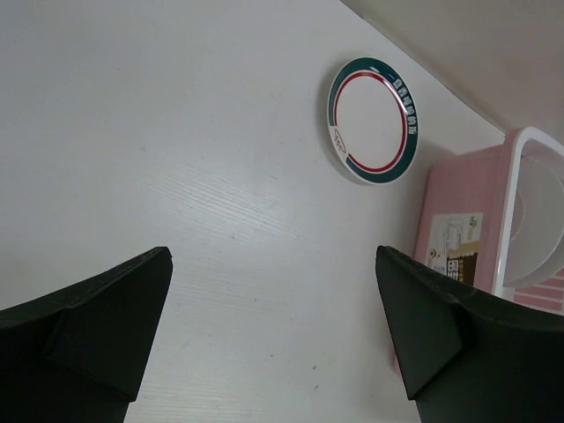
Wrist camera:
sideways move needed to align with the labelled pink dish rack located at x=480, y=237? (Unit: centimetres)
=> 26 to the right
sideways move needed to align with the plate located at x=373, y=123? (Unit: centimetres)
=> 14 to the right
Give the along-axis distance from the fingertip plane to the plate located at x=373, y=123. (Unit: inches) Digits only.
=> 13
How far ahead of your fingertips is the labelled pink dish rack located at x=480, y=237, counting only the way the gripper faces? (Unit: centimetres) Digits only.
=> 18
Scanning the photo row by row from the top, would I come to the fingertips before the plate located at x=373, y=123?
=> no
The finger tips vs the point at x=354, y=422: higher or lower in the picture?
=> higher
